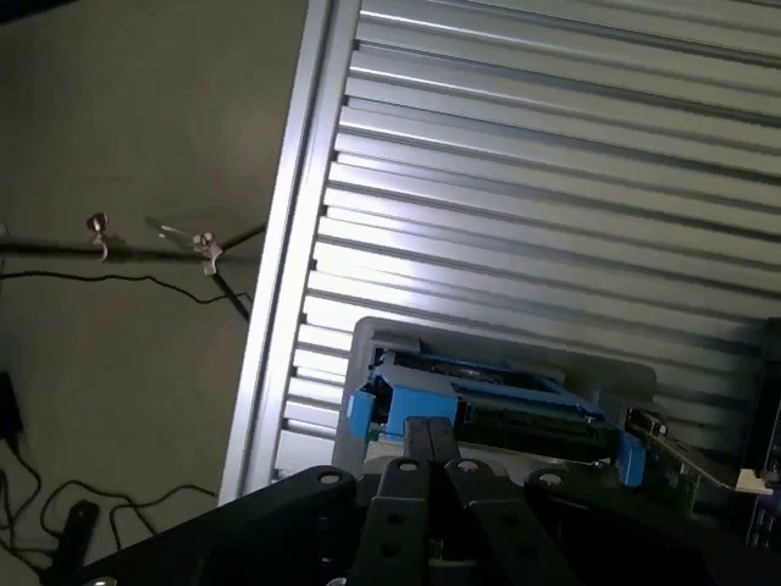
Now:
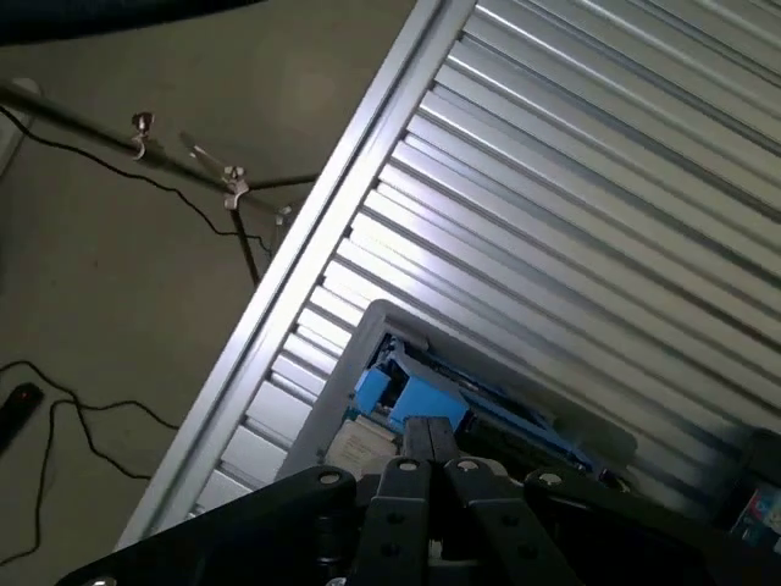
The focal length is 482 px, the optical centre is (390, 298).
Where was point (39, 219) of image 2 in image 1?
[41, 343]
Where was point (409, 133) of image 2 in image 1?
[339, 152]
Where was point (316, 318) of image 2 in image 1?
[311, 355]
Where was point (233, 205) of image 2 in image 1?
[213, 270]
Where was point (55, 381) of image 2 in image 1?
[106, 491]
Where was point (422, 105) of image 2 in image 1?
[342, 122]
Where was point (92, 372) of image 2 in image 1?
[136, 471]
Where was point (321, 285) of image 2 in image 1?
[305, 322]
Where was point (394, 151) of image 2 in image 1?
[330, 174]
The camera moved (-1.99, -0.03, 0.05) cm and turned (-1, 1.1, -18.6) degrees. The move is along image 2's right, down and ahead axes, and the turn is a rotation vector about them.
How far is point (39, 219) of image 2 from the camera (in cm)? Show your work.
Same point in image 1: (41, 343)
Lens distortion: small
With the camera's turn undone = (41, 343) rotated by (1, -1.1, 18.6) degrees = (32, 218)
Disparity in x = 32 − 39 = -7 px, too small to triangulate
Depth by eye ≈ 127.4 cm
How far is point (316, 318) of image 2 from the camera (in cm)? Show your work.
Same point in image 1: (311, 355)
Lens distortion: small
With the camera's turn undone = (311, 355) rotated by (1, -1.1, 18.6) degrees = (289, 317)
Disparity in x = 289 − 316 = -27 px
Pixels from centre = 289 − 390 = -101 px
Depth = (focal length × move right − pixels from centre × move ahead) / disparity = (482 × (-1.99) − (-101) × 0.05) / (-27) = (-959.18 − (-5.05)) / (-27) = -954.13 / (-27) = 35.3 cm
